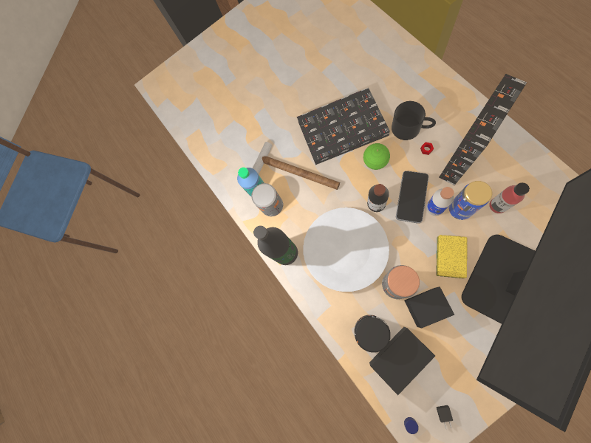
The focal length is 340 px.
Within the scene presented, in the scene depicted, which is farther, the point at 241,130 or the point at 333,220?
the point at 241,130

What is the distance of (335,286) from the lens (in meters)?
0.978

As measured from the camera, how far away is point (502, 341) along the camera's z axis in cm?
75.8

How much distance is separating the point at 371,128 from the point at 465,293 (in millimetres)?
551

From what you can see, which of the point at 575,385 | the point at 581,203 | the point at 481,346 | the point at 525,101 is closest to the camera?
the point at 575,385

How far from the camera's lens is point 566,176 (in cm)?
96.7

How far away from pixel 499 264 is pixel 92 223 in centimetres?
228.8

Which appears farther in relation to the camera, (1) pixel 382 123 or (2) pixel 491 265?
(1) pixel 382 123

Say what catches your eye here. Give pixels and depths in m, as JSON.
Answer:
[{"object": "phone", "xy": [412, 196], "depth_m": 1.015}, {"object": "box", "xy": [401, 360], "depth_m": 0.864}, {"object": "bottle", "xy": [275, 244], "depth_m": 0.829}, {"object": "plug", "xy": [445, 414], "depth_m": 0.858}]

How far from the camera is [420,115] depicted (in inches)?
40.87

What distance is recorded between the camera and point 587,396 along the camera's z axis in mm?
1575

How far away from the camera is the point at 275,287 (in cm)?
193.3

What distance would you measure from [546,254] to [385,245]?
0.371 m

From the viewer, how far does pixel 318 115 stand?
1106 millimetres

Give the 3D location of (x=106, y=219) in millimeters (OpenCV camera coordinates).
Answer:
(-1233, -12, 2221)

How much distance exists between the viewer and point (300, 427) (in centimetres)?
173.9

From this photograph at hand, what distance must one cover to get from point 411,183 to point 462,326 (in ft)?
1.388

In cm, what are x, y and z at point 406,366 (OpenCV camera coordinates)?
(28.0, 36.5, 85.8)
